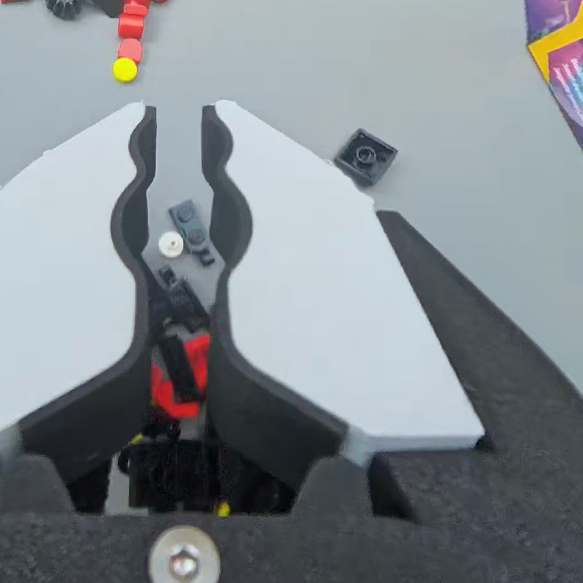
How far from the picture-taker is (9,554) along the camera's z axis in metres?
0.05

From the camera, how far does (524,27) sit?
247mm

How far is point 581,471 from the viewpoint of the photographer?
7.3 centimetres

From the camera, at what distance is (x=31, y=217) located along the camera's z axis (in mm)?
86

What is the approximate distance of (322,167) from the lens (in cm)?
10.5

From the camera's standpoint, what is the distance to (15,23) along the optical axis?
0.17 m

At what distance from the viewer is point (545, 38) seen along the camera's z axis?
23.7cm

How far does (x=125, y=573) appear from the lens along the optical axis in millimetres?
54

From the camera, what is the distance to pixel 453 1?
0.768 ft
